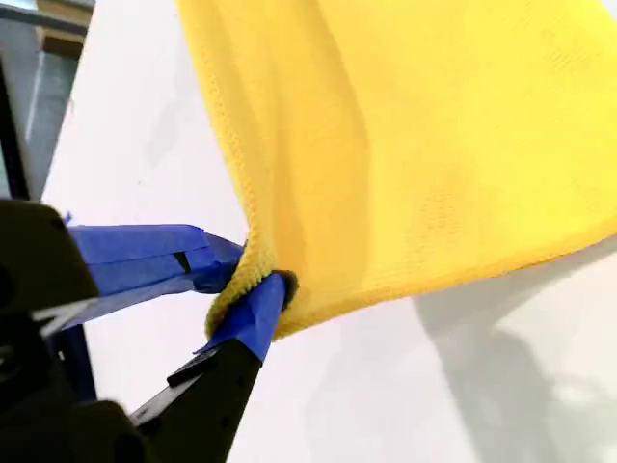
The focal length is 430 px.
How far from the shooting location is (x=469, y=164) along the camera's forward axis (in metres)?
0.158

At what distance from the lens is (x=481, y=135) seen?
0.158 m

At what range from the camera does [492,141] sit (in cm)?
15.6
